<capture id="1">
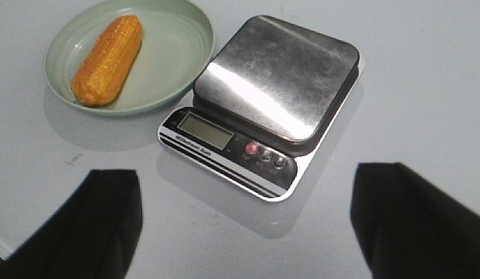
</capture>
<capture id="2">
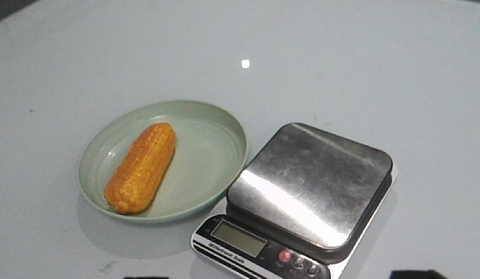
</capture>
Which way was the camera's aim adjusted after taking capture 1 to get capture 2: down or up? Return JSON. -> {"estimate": "up"}
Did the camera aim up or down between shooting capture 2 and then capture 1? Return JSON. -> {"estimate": "down"}
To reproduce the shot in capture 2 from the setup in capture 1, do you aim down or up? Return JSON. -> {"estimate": "up"}
